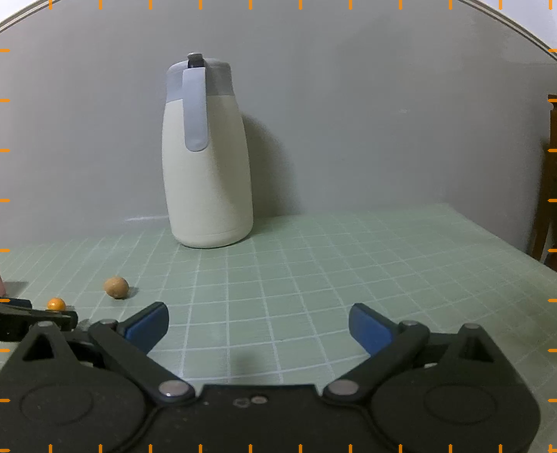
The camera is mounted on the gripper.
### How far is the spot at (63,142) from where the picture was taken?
44.1 cm

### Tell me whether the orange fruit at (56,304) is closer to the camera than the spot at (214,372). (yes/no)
no

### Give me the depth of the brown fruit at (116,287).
27.5 cm

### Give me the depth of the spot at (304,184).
53.6 cm

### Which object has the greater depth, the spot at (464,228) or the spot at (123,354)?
the spot at (464,228)

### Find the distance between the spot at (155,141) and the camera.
47.4 cm

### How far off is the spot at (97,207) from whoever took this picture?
49.3 cm

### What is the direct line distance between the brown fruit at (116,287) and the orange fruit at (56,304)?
7.6 cm

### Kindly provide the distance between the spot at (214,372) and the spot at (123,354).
15.1 cm

